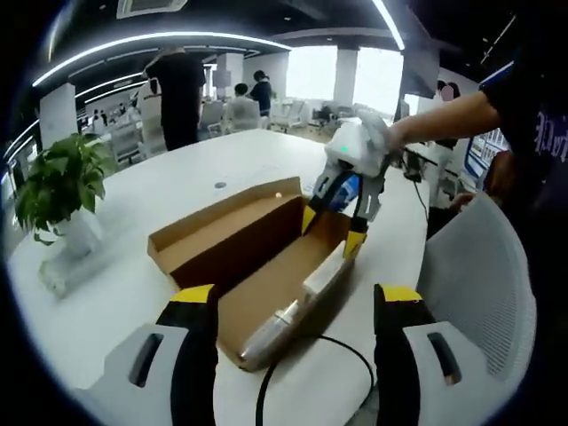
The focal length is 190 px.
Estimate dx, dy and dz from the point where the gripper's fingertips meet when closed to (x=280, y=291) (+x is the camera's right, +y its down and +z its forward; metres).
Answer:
(-0.016, 0.094, 0.168)

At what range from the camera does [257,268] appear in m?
0.328

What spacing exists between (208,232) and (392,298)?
0.368 metres

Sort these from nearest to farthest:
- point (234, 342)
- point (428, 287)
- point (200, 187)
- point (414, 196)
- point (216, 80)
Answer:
point (234, 342) → point (428, 287) → point (200, 187) → point (414, 196) → point (216, 80)

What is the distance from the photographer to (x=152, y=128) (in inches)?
62.88

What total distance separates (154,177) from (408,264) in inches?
35.04

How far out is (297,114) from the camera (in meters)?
3.508

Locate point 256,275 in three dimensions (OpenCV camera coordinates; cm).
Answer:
(-6.4, 12.4, 31.4)

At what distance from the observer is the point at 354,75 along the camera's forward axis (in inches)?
155.55

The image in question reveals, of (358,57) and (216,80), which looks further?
(358,57)

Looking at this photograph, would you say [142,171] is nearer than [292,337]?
No

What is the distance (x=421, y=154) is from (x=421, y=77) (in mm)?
537

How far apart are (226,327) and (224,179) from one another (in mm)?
484

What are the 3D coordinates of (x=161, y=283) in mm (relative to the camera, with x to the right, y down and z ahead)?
(-243, 146, 267)

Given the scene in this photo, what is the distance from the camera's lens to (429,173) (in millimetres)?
1765

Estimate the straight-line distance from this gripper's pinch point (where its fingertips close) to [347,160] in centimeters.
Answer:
15.1

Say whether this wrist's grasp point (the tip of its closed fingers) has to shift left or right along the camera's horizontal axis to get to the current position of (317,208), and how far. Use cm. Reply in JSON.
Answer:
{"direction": "right", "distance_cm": 4.2}

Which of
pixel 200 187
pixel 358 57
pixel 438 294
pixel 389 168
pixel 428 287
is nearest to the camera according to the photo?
pixel 438 294

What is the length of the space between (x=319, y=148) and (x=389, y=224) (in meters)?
0.611

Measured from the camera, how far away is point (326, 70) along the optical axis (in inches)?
167.68

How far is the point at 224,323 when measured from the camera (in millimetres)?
230

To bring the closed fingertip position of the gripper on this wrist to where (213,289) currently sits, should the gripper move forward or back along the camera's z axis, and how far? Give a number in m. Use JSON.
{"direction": "back", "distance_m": 0.026}

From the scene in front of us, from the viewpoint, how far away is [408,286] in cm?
29.9

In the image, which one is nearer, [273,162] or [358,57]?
[273,162]

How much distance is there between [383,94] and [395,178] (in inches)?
175.20

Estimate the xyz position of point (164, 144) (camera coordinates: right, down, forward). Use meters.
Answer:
(-1.538, -0.741, 1.802)

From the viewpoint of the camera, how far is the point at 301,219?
1.342ft
